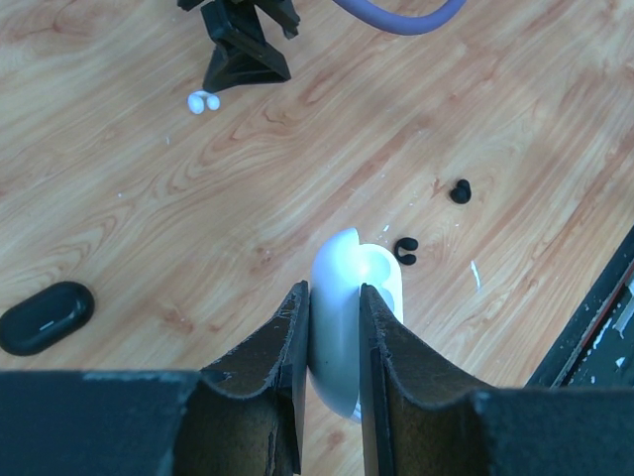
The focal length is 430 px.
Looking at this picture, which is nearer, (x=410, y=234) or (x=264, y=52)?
(x=264, y=52)

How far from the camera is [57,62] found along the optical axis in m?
0.389

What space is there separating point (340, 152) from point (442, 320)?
0.640 feet

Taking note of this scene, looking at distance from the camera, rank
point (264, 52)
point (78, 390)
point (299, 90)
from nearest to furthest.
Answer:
point (78, 390), point (264, 52), point (299, 90)

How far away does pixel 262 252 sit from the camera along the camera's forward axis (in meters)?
0.391

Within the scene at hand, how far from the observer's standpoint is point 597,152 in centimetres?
50.4

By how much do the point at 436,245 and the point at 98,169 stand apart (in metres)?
0.321

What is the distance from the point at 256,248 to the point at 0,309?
0.660 feet

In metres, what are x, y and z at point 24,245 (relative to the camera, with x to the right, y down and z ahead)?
(-0.234, 0.006, 0.352)

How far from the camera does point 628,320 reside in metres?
0.461

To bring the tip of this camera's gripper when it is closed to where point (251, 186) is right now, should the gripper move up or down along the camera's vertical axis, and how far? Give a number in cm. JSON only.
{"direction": "up", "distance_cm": 6.6}

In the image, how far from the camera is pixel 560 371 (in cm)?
43.5

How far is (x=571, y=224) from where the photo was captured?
47.2 cm

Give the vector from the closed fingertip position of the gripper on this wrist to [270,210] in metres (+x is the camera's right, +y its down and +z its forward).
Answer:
(-0.049, -0.044, 0.253)

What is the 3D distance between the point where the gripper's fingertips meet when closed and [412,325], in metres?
0.279

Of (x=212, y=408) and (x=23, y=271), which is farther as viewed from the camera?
(x=23, y=271)

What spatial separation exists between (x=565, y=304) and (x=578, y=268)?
0.047m

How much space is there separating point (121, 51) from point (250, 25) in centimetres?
17.1

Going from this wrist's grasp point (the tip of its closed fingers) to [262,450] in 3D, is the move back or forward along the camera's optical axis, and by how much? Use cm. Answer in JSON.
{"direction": "back", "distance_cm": 9.4}

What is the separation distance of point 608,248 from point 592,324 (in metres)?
0.093

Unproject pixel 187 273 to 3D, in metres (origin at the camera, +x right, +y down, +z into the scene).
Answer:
(-0.110, 0.030, 0.374)

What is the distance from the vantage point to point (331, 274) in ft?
0.467

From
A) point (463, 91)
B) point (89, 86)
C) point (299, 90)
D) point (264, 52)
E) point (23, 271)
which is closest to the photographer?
point (264, 52)

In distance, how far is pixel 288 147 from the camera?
419 millimetres

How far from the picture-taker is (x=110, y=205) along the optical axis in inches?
14.67

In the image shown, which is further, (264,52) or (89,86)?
(89,86)

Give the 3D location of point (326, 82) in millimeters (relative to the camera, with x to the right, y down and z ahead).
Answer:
(10, -160, 443)
